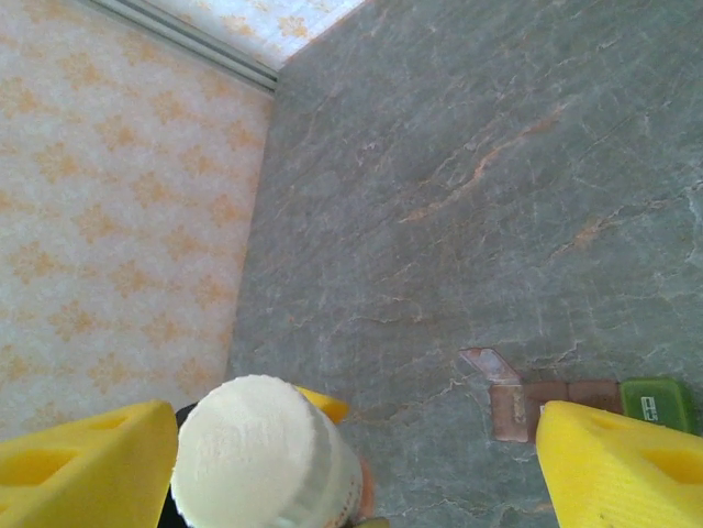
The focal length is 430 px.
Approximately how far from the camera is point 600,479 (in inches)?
2.82

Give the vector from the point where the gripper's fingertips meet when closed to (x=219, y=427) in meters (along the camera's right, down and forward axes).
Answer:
(-0.038, 0.011, 0.025)

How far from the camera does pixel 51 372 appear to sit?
59.0 centimetres

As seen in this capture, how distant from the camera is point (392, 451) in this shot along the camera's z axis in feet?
1.268

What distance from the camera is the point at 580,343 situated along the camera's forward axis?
0.921 ft

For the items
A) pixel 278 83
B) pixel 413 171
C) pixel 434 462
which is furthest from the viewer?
pixel 278 83

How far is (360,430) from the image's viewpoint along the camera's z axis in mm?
424

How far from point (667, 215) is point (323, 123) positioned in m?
0.447

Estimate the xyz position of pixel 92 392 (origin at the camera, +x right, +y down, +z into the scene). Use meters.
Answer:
(-0.384, 0.192, 0.620)

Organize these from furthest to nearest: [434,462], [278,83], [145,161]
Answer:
[278,83]
[145,161]
[434,462]

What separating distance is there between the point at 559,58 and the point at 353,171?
0.254m

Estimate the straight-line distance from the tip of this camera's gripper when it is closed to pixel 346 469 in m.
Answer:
0.040

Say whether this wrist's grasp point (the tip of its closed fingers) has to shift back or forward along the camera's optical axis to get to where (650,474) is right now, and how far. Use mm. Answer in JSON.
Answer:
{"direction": "back", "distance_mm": 31}

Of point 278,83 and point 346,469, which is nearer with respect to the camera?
point 346,469

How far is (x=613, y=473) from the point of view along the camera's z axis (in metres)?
0.068

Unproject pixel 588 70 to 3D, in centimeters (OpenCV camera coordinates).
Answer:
(17.2, -14.0, 31.4)

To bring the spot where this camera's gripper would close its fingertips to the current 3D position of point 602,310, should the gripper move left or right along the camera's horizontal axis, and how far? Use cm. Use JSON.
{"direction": "right", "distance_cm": 15.9}

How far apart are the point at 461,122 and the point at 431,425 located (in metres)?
0.273

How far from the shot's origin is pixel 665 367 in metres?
0.243

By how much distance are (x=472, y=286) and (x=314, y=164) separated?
32.7cm

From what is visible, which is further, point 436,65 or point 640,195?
point 436,65

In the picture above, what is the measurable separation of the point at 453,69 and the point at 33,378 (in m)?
0.657

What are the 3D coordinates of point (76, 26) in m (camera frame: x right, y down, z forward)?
(-0.409, -0.341, 0.622)

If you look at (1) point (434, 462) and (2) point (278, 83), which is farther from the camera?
(2) point (278, 83)

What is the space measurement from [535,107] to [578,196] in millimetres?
89

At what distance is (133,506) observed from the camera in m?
0.077

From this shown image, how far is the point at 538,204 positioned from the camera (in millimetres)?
324
